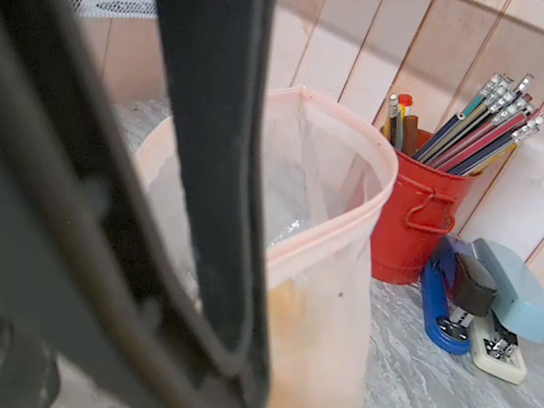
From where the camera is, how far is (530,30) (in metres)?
0.586

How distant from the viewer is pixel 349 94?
0.701m

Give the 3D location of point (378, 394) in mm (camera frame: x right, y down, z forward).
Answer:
(75, 135, 427)

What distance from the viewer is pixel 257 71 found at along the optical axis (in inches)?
2.66

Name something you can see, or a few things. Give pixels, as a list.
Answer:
- clear zipper bag (325,326)

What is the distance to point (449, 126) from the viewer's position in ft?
1.759

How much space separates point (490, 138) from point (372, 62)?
0.211m

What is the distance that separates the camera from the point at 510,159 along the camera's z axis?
2.003ft

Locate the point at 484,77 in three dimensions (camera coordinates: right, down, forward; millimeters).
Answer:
(209, -121, 615)

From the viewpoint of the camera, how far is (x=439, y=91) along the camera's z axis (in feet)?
2.106

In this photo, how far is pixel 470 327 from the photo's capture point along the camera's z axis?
52.2 centimetres

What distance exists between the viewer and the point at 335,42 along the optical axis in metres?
0.702
